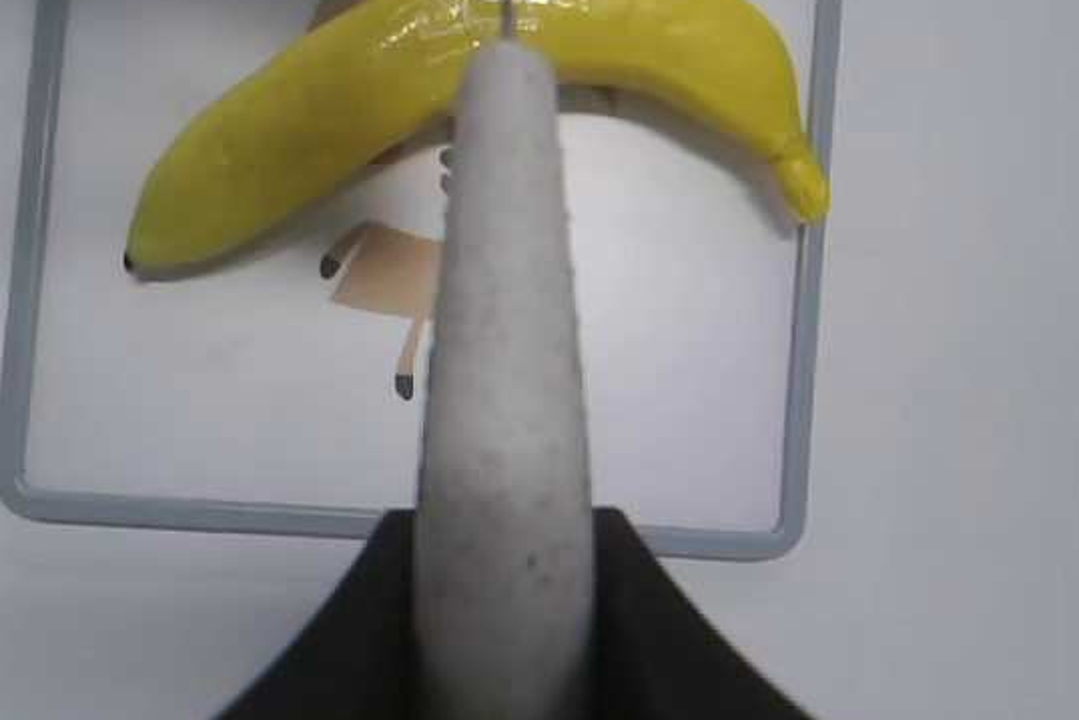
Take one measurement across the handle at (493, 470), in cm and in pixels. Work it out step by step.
Actual size ≈ 1.6 cm
Opposite edges: (422, 470), (588, 470)
Size in the image = 588 − 422 = 166 px
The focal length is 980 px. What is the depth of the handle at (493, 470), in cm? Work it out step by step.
Depth = focal length × actual size ÷ size in the image = 980 × 1.6 ÷ 166 = 9.4 cm
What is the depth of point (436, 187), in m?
0.276
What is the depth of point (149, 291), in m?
0.269
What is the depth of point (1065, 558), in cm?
30.1
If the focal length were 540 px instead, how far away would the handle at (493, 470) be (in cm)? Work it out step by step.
Depth = focal length × actual size ÷ size in the image = 540 × 1.6 ÷ 166 = 5.2 cm
